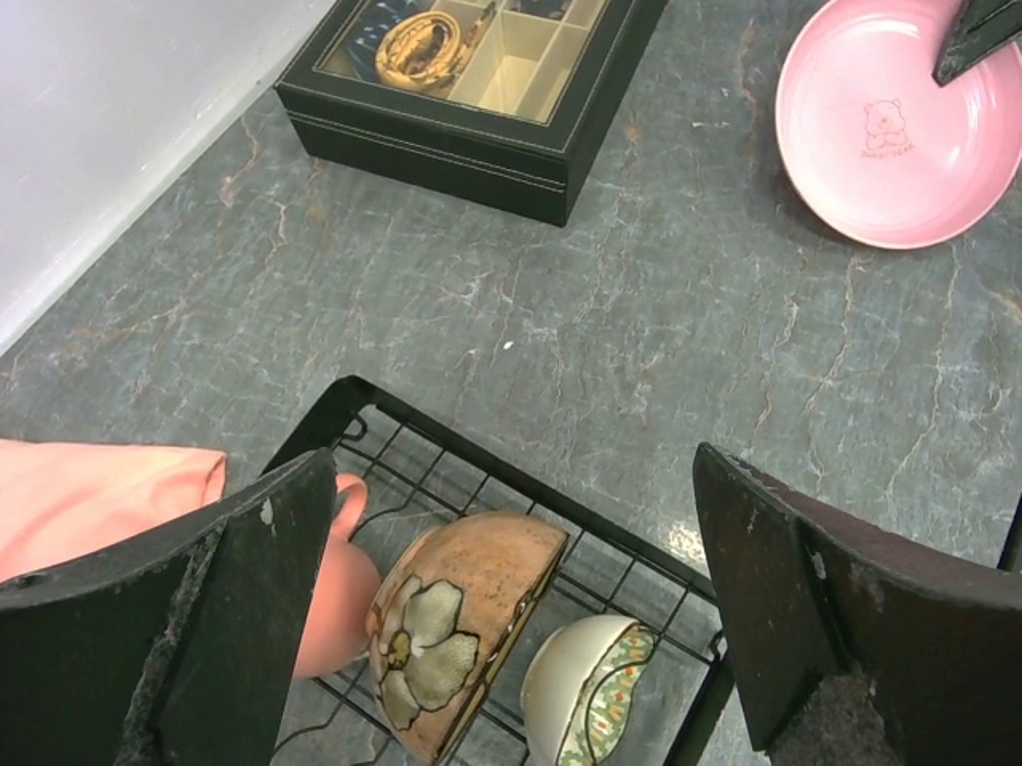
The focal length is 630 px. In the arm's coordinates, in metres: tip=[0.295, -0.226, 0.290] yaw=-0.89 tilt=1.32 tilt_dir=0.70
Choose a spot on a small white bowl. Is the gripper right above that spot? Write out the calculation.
Small white bowl: pixel (583, 674)
Spot straight below the gripper: (552, 566)
Gap right in the image ≈ 0.012 m
Gap up in the image ≈ -0.046 m
Image right, in the arm's axes = (cos(yaw), sin(yaw)) = (cos(-0.89), sin(-0.89)) = (0.629, -0.777)
Image up, in the arm's axes = (-sin(yaw), cos(yaw)) = (0.777, 0.629)
Move = gap right × image right + gap up × image up = 0.012 × (0.629, -0.777) + (-0.046) × (0.777, 0.629) = (-0.028, -0.038) m
Target = tip + move = (0.295, -0.226) + (-0.028, -0.038) = (0.267, -0.264) m
Length of the move = √((-0.028)² + (-0.038)²) = 0.047 m
Lined up (within 0.02 m)? 0.047 ≥ 0.02, so no
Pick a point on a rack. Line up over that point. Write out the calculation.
Rack: pixel (427, 474)
Spot straight below the gripper: (552, 566)
Gap right in the image ≈ -0.087 m
Gap up in the image ≈ 0.077 m
Image right, in the arm's axes = (cos(yaw), sin(yaw)) = (cos(-0.89), sin(-0.89)) = (0.629, -0.777)
Image up, in the arm's axes = (-sin(yaw), cos(yaw)) = (0.777, 0.629)
Move = gap right × image right + gap up × image up = -0.087 × (0.629, -0.777) + 0.077 × (0.777, 0.629) = (0.005, 0.116) m
Target = tip + move = (0.295, -0.226) + (0.005, 0.116) = (0.300, -0.110) m
Length of the move = √(0.005² + 0.116²) = 0.116 m
Lined up to begin with (within 0.02 m)? 0.116 ≥ 0.02, so no
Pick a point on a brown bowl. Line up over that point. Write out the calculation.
Brown bowl: pixel (452, 607)
Spot straight below the gripper: (552, 566)
Gap right in the image ≈ -0.042 m
Gap up in the image ≈ -0.019 m
Image right, in the arm's axes = (cos(yaw), sin(yaw)) = (cos(-0.89), sin(-0.89)) = (0.629, -0.777)
Image up, in the arm's axes = (-sin(yaw), cos(yaw)) = (0.777, 0.629)
Move = gap right × image right + gap up × image up = -0.042 × (0.629, -0.777) + (-0.019) × (0.777, 0.629) = (-0.041, 0.021) m
Target = tip + move = (0.295, -0.226) + (-0.041, 0.021) = (0.254, -0.205) m
Length of the move = √((-0.041)² + 0.021²) = 0.046 m
Lined up to begin with (within 0.02 m)? 0.046 ≥ 0.02, so no
